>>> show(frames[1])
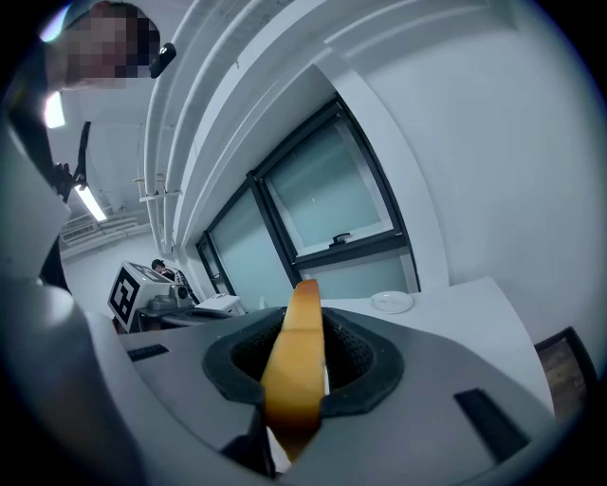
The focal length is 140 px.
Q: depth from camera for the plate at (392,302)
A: about 0.458 metres
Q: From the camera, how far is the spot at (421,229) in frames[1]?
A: about 0.391 metres
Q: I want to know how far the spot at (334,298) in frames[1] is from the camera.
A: about 1.142 metres
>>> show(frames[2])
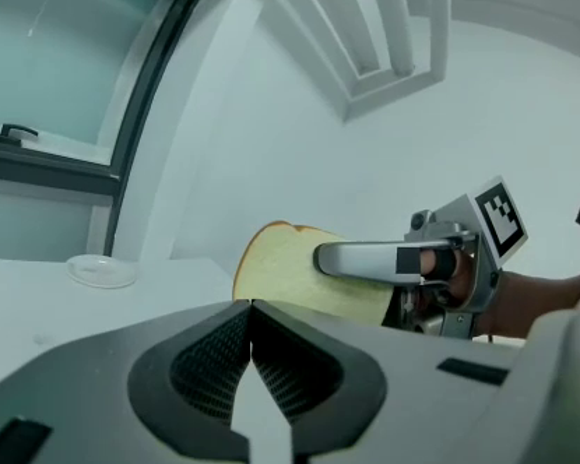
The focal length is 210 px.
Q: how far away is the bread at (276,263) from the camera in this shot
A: about 0.163 metres
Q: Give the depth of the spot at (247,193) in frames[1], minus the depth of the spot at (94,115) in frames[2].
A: 0.895 metres
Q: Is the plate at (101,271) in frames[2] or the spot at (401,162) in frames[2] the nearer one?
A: the plate at (101,271) in frames[2]
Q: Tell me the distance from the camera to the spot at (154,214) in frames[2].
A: about 0.492 metres
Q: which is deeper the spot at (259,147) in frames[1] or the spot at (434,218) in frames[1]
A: the spot at (259,147) in frames[1]
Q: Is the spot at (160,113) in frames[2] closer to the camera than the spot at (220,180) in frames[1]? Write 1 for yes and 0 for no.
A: 1
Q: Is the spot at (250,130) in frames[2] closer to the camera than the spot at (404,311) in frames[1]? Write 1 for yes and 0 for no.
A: 0
